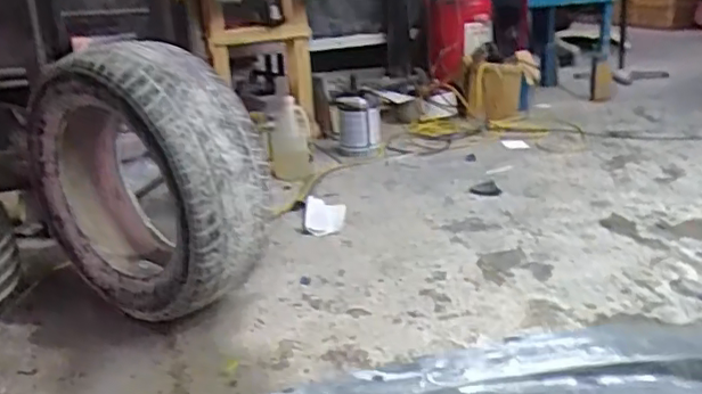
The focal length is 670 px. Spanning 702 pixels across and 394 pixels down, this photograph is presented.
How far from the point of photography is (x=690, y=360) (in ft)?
2.56

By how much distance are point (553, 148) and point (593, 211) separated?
0.73m

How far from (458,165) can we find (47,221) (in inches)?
55.41

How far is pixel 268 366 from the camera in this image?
135.1 cm

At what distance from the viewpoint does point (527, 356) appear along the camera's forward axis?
2.646 feet

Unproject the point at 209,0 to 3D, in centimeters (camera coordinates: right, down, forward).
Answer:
(-54.2, -75.1, 257.4)

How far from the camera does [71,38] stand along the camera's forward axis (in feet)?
8.34

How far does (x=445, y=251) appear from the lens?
184.4 centimetres

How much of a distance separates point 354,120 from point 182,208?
1.43 metres

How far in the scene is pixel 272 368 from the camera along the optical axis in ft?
4.40

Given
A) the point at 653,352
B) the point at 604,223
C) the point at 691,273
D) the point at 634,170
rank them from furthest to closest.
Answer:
the point at 634,170, the point at 604,223, the point at 691,273, the point at 653,352

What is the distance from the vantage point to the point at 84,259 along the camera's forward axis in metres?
1.57

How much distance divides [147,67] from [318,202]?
982mm

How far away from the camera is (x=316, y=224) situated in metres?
2.17

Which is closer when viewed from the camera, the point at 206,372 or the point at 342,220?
the point at 206,372

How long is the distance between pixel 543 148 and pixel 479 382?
210.9 centimetres

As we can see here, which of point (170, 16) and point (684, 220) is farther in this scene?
point (170, 16)

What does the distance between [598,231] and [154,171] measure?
1.51 meters

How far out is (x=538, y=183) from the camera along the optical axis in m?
2.35

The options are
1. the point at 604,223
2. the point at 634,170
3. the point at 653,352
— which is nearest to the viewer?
the point at 653,352

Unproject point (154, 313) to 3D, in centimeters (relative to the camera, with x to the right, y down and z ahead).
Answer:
(-42.4, 25.2, 145.5)

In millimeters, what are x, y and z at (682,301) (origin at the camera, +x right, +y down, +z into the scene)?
(734, 231, 1493)

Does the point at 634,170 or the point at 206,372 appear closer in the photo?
the point at 206,372
